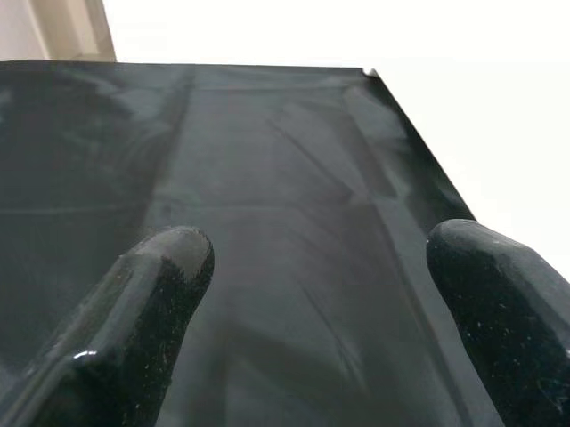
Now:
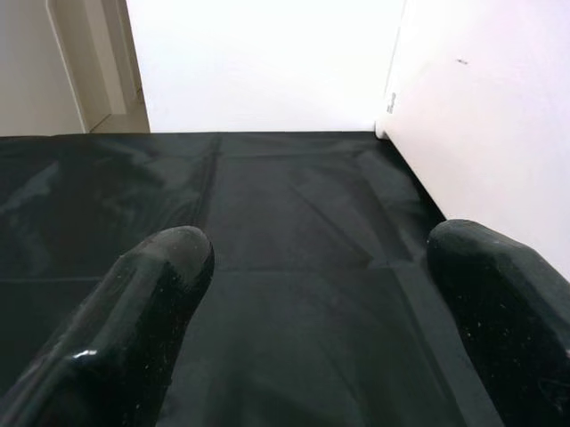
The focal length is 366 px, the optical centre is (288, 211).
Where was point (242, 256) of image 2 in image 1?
[217, 190]
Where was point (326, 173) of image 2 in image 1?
[309, 109]
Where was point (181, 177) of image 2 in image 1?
[151, 109]
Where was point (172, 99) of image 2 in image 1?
[140, 22]
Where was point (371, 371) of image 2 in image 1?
[350, 304]
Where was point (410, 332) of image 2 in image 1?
[391, 266]
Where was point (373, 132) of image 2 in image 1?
[361, 68]
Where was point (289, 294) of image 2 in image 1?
[265, 229]
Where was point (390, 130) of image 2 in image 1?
[379, 65]
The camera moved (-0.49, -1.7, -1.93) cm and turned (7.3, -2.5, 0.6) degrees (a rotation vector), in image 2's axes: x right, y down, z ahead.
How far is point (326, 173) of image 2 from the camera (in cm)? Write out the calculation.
In image 1: (309, 109)
Lens distortion: small
With the camera's turn undone = (309, 109) rotated by (-7.3, 2.5, -0.6) degrees = (324, 157)
Shift in y = 157 − 173 = -16 px
Pixels from centre = 157 − 211 = -54 px
Depth = (focal length × move down − pixels from centre × move ahead) ÷ shift = (366 × (-1.7) − (-54) × (-1.93)) ÷ (-16) = (-622.2 − 104.22) ÷ (-16) = -726.42 ÷ (-16) = 45.4 cm
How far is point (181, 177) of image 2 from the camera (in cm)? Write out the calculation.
In image 1: (151, 109)
Lens distortion: small
With the camera's turn undone = (151, 109) rotated by (-7.3, 2.5, -0.6) degrees = (171, 160)
Shift in y = 160 − 177 = -17 px
Pixels from centre = 160 − 211 = -51 px
Depth = (focal length × move down − pixels from centre × move ahead) ÷ shift = (366 × (-1.7) − (-51) × (-1.93)) ÷ (-17) = (-622.2 − 98.43) ÷ (-17) = -720.63 ÷ (-17) = 42.4 cm
